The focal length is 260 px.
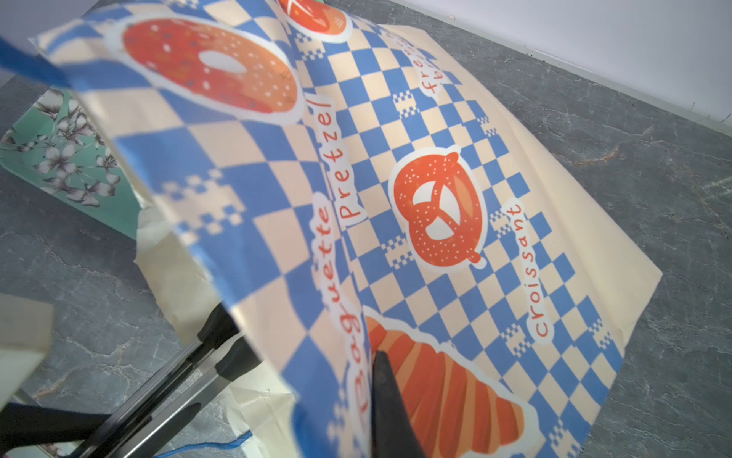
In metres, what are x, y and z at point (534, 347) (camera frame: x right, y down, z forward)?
(0.097, 0.071, 0.152)

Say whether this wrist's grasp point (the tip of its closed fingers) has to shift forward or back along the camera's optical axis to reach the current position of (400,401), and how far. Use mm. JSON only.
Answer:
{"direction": "back", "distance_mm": 25}

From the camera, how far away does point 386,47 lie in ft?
0.582

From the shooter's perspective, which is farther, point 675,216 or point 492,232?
point 675,216

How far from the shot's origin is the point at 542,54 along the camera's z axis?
42.9 cm

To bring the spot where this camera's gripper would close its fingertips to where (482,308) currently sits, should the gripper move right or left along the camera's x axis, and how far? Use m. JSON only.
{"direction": "right", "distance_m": 0.066}

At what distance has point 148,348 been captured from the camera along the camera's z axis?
29.6 centimetres

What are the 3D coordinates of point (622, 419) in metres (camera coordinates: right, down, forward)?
(0.271, 0.202, 0.277)

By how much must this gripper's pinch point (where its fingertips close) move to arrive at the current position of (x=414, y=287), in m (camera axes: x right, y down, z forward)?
(0.025, -0.017, 0.043)

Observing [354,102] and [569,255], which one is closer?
[354,102]

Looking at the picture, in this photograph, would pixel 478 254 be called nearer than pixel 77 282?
Yes

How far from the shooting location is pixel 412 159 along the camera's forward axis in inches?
6.45

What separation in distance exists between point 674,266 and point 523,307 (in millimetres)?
333

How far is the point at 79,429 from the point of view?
0.477 ft

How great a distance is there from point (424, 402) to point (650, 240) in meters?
0.410

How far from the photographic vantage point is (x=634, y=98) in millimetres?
400

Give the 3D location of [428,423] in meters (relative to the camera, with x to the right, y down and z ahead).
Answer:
(0.024, 0.079, 0.106)

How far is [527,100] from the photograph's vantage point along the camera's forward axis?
394 millimetres

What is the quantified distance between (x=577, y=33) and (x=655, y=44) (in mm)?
101

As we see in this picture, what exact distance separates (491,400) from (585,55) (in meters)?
0.528

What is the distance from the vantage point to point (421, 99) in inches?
6.98

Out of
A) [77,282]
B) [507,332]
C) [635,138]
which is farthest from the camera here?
[635,138]

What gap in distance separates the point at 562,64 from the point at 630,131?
0.142 m

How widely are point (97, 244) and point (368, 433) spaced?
44.4 cm

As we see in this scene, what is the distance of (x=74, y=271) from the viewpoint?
0.321 metres

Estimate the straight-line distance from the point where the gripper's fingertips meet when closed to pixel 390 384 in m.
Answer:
0.021

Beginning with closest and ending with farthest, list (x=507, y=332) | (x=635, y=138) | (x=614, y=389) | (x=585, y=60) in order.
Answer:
1. (x=507, y=332)
2. (x=614, y=389)
3. (x=635, y=138)
4. (x=585, y=60)
